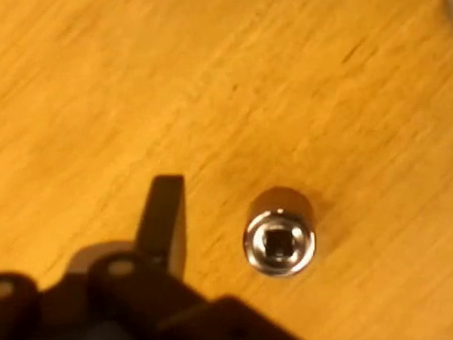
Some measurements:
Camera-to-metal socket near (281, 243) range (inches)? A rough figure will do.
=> About 10 inches
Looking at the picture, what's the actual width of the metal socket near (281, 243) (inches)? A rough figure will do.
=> About 1 inch
